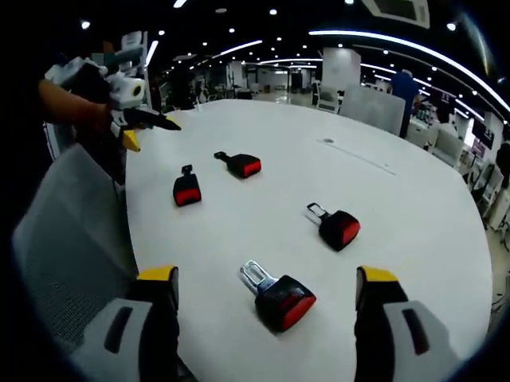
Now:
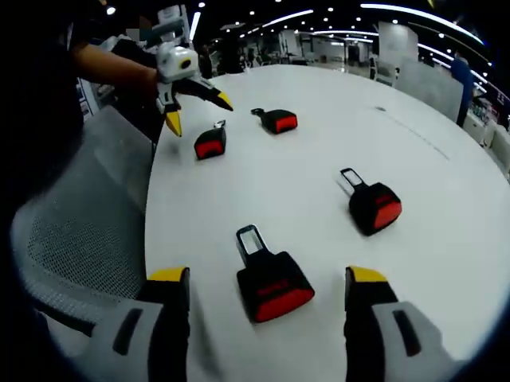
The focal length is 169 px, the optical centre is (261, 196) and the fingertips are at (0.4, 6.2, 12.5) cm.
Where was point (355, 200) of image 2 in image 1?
[323, 227]
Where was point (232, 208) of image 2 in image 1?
[223, 249]
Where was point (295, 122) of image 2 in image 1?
[259, 166]
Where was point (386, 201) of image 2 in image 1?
[348, 223]
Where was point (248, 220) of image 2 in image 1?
[244, 257]
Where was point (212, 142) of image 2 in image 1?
[190, 190]
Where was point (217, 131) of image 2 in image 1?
[189, 178]
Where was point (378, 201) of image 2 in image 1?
[342, 225]
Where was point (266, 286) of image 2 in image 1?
[284, 301]
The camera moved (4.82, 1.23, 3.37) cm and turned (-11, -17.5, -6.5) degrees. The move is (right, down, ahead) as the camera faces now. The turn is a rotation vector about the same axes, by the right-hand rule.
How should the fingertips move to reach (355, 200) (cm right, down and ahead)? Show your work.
Same point in image 1: (323, 227)
Lens distortion: too large to triangulate
Depth by eye ≈ 15.3 cm
Right of the camera ≈ 9.5 cm
Down from the camera ≈ 0.4 cm
Offset = (right, down, depth) - fingertips = (9.5, 0.4, 15.3) - (0.4, 6.2, 12.5) = (9.1, -5.8, 2.8) cm
Between the fingers? no
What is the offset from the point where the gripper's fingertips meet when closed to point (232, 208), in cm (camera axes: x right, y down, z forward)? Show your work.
Same point in image 1: (223, 249)
Lens distortion: small
With the camera's turn undone = (223, 249) rotated by (11, 17.5, 6.5) degrees = (272, 213)
Parallax in x = 272 - 232 = 40 px
Pixels from centre = 272 - 261 = 11 px
Depth = (focal length · move right - pixels from centre · move ahead) / parallax = (169 · 4.82 - 11 · 3.37) / 40 = (814.58 - 37.07) / 40 = 777.51 / 40 = 19.4 cm
Right of the camera = (x - centre x) · depth / focal length = (232 - 261) · 19.4 / 169 = -3.3 cm
Down from the camera = (y - centre y) · depth / focal length = (208 - 196) · 19.4 / 169 = 1.4 cm
Offset = (right, down, depth) - fingertips = (-3.3, 1.4, 19.4) - (0.4, 6.2, 12.5) = (-3.7, -4.8, 6.9) cm
Between the fingers? no
